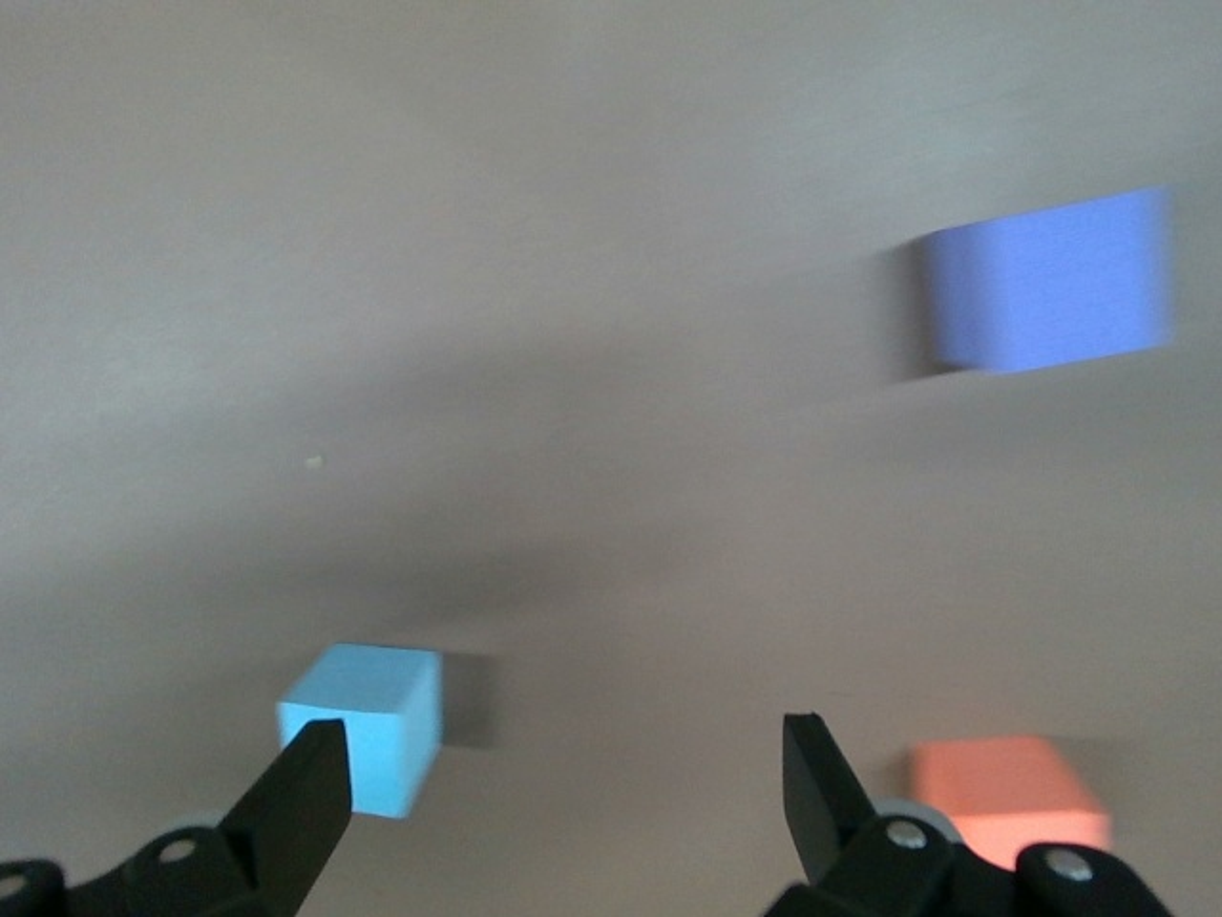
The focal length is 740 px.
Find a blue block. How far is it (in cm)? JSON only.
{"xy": [365, 726], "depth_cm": 35.6}
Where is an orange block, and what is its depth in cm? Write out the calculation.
Position in the image: (1003, 795)
Edges: (933, 807), (1094, 796)
Size in pixels = √((1094 − 933)² + (807 − 796)²) = 161 px
True size ≈ 7.6 cm
Depth = focal length × true size ÷ size in pixels = 740 × 7.6 ÷ 161 = 34.9 cm
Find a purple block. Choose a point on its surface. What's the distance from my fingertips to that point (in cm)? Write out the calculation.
Where the fingertips would meet: pixel (567, 730), depth ≈ 16.4 cm
Purple block: pixel (1051, 281), depth ≈ 27.6 cm
Ahead = object depth − fingertip depth = 27.6 − 16.4 = 11.2 cm
Right of the fingertips ≈ 17.5 cm
Down from the fingertips ≈ -12.7 cm
Straight-line distance = √(ahead² + right² + down²) = √(11.2² + 17.5² + (-12.7)²) = 24.4 cm
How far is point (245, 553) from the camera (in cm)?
40.2
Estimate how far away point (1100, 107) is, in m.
0.313
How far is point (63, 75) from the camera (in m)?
0.343
